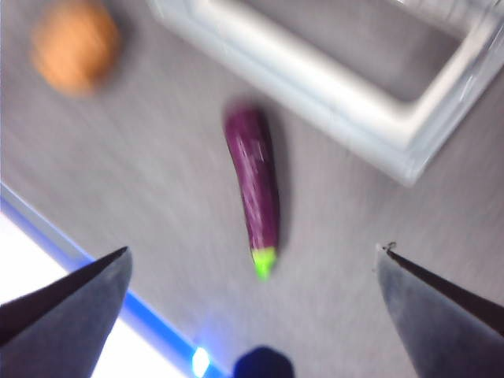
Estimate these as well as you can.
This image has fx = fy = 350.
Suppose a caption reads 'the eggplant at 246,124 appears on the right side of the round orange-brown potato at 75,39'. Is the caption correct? yes
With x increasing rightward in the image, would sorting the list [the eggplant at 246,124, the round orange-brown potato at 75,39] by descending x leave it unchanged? yes
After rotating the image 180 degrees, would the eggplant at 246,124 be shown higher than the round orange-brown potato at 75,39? yes
